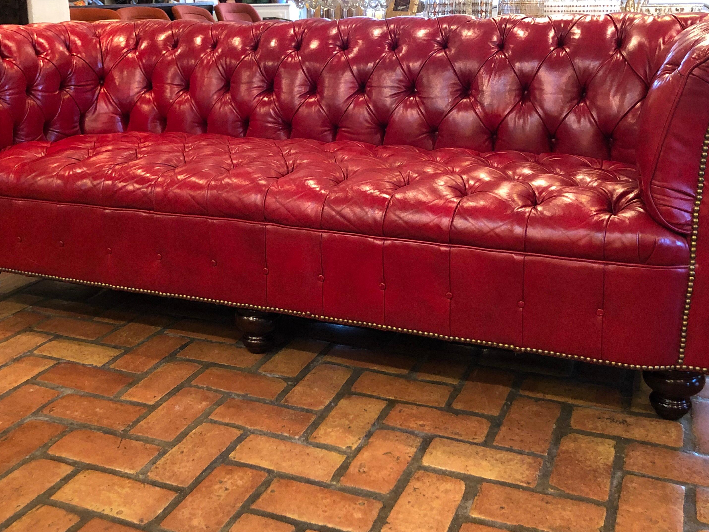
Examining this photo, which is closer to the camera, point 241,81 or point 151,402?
point 151,402

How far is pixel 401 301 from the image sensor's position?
2056 mm

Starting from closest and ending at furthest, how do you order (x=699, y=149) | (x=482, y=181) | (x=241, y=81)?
(x=699, y=149) → (x=482, y=181) → (x=241, y=81)

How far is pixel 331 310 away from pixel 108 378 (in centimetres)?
65

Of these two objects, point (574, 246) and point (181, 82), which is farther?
point (181, 82)

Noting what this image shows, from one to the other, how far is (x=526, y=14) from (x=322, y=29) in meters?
1.33

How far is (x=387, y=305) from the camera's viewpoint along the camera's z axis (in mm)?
2077

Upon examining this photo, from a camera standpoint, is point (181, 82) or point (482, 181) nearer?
point (482, 181)

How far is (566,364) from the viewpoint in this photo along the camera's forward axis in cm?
228

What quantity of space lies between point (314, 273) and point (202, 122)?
1116 millimetres

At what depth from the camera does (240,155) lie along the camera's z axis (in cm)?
248

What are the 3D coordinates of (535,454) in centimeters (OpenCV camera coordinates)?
(41, 43, 181)

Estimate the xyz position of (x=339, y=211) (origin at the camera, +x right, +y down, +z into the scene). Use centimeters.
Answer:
(-4, -15, 206)

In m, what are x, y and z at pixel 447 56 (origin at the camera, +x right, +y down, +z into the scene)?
(0.31, -0.71, 2.61)

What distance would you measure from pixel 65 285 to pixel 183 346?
81 cm

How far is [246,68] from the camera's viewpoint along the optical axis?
286 centimetres

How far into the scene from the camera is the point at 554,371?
2230mm

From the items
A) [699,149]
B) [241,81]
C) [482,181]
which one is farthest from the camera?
[241,81]

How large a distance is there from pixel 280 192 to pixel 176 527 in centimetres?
93

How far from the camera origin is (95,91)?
3039 mm

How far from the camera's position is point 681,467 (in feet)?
5.81

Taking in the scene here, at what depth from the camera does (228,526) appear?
5.13 feet

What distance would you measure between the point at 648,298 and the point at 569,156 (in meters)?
0.73
